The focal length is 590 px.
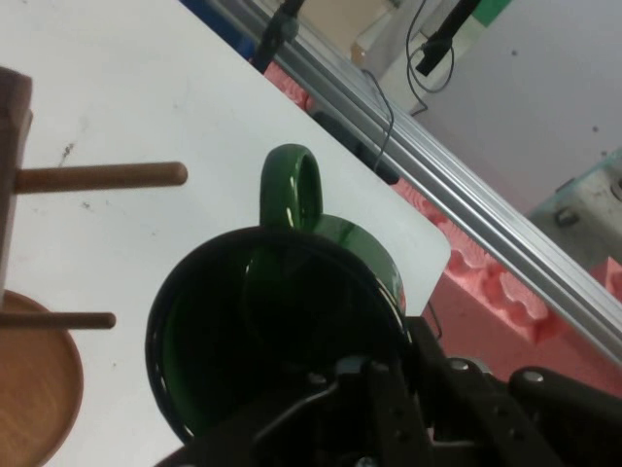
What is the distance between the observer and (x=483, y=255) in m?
1.114

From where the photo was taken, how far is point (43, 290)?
18.72 inches

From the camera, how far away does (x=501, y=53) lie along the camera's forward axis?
97.6 cm

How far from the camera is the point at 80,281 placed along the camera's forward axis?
1.619 feet

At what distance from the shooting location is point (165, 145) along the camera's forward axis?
0.606 metres

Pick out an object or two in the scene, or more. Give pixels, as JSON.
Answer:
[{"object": "green mug", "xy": [283, 331]}]

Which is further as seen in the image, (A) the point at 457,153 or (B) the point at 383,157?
(A) the point at 457,153

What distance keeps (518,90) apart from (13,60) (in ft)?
2.512

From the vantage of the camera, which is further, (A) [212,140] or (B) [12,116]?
(A) [212,140]

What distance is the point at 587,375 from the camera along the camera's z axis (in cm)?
109.8

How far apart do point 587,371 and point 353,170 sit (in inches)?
26.67

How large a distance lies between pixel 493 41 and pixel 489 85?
7.2 centimetres

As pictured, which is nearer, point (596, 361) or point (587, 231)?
point (596, 361)

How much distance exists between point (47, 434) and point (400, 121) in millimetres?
669

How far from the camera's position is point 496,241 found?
93.6cm

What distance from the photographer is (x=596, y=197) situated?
82.71 inches

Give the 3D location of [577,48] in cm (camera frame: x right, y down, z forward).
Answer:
(41.3, -28.8, 92.1)

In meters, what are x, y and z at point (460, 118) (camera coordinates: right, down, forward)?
(0.265, -0.206, 1.054)
